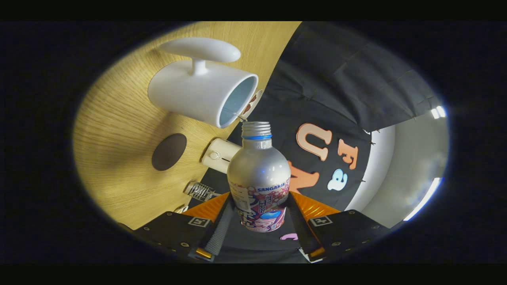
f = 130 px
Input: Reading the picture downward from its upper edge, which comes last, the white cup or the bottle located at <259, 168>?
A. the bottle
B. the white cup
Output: A
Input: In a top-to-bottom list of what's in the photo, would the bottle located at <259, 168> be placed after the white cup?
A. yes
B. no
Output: A
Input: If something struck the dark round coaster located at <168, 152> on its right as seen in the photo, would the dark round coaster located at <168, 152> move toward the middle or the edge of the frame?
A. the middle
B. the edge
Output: B
